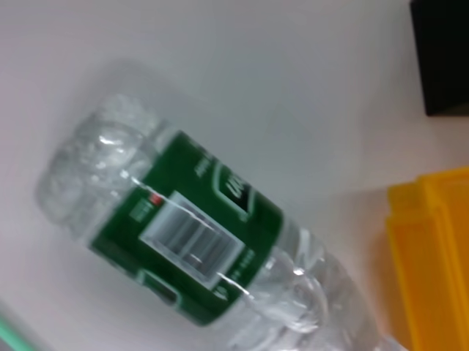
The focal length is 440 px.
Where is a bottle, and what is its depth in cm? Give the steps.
Pixel: (134, 189)
Edges: (177, 310), (269, 201)
Span in pixels = sqrt((269 - 177)**2 + (310 - 201)**2) = 143 px
True span ~ 5.7 cm
Depth = focal length * true span / span in pixels = 440 * 5.7 / 143 = 17.5 cm
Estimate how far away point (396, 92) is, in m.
0.26
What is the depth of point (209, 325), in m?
0.18
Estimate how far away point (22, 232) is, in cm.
19.4
